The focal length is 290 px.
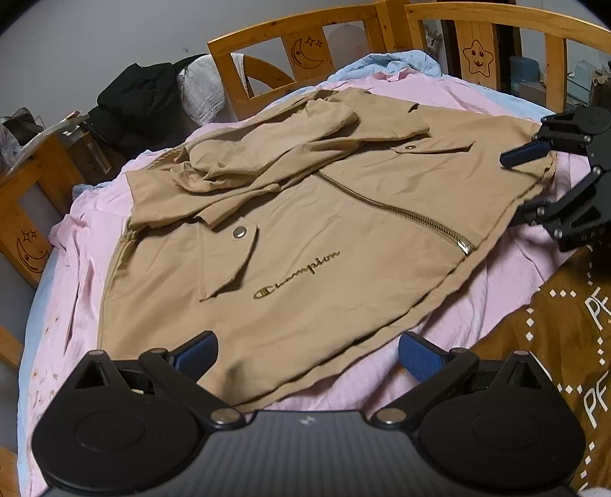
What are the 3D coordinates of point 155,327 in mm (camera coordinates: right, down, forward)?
(-119, 48, 192)

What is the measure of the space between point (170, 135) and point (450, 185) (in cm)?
92.4

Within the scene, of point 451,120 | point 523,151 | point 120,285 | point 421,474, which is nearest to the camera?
point 421,474

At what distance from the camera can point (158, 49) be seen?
1.396m

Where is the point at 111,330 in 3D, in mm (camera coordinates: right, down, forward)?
(-174, 57, 201)

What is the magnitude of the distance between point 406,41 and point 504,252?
781 millimetres

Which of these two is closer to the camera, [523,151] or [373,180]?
[523,151]

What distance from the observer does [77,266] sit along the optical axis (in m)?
0.336

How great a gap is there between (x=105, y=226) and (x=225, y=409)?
44.7 centimetres

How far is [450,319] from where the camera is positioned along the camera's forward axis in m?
0.161

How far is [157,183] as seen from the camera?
39.3 cm

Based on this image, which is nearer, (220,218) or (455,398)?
(455,398)

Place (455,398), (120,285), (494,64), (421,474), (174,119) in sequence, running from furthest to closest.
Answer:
(174,119), (494,64), (120,285), (455,398), (421,474)

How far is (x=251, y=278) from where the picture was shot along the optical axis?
0.227 metres

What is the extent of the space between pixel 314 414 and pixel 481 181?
0.892 feet

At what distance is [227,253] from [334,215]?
106 mm

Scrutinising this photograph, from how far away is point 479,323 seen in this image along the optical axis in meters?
0.152

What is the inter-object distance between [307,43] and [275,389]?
79.2 cm

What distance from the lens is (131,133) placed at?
756 millimetres

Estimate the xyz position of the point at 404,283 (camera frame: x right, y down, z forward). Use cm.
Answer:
(6.4, 1.2, 18.3)

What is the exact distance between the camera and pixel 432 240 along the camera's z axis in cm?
19.5

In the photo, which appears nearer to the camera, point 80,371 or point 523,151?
point 80,371

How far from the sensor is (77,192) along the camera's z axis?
0.519 m
